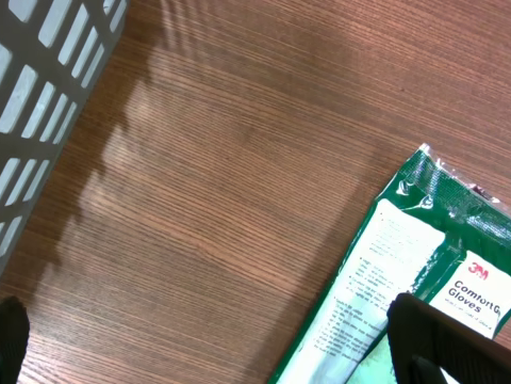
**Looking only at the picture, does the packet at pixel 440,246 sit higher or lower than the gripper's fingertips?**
Higher.

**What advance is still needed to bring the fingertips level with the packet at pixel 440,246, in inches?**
~5.2 inches.

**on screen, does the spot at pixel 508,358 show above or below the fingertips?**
Below.

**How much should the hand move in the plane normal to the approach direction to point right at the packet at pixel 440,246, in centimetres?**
16.5 centimetres right, 7.0 centimetres down.

